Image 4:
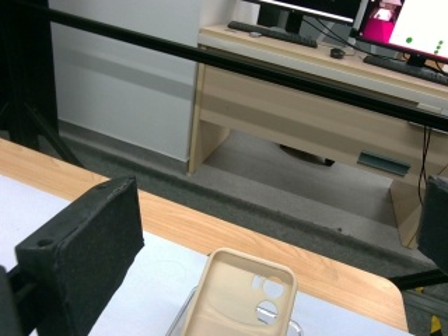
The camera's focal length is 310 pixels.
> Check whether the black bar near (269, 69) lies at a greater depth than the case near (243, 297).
Yes.
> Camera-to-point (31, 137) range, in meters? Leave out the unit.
1.53
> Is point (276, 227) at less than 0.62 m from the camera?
No.
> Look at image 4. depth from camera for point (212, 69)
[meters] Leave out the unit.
1.39
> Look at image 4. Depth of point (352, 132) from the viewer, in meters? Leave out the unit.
1.27
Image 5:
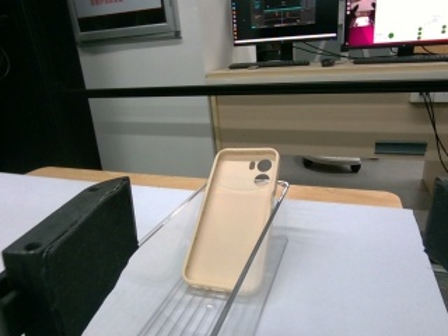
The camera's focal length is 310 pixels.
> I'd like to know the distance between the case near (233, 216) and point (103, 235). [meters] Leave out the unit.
0.26
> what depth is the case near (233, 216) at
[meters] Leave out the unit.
0.33
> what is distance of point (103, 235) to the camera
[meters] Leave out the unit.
0.08
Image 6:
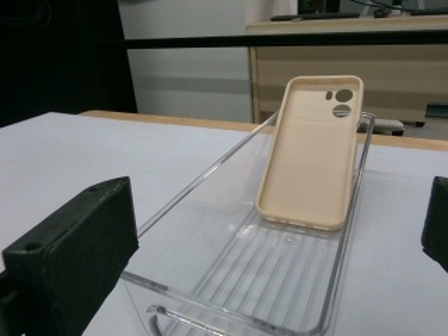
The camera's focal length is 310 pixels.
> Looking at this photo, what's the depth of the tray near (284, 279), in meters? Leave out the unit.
0.21
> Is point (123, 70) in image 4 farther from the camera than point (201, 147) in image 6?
Yes.
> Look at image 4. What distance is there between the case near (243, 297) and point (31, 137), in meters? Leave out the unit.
1.59
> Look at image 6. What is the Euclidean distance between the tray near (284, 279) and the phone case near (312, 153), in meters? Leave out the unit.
0.13
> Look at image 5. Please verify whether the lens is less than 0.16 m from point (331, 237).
No.
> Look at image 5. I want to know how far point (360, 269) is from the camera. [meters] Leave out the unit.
0.30
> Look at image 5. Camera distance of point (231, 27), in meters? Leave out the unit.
1.76
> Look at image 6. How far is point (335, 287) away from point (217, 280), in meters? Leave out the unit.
0.11
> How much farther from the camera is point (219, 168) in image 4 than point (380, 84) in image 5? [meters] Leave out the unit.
0.84
